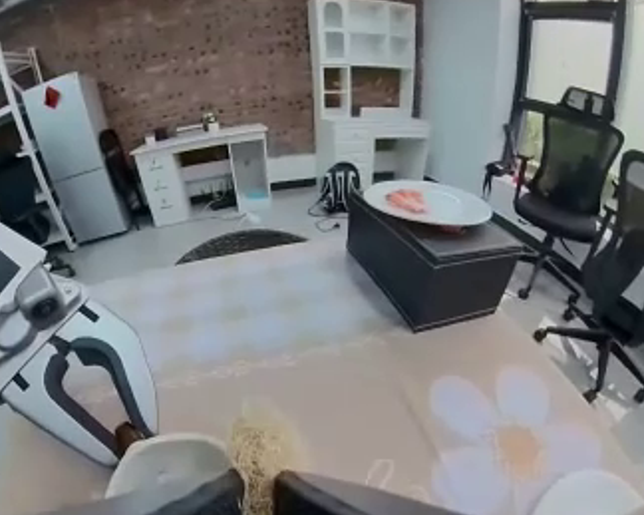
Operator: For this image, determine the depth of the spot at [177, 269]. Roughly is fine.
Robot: 44cm
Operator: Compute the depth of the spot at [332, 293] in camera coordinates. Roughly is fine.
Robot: 39cm
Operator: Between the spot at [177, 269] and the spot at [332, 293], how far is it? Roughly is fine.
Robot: 25cm
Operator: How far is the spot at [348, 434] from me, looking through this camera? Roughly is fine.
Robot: 22cm
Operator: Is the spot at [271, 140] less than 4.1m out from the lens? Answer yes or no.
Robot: yes
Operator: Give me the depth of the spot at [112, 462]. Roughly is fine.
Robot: 13cm
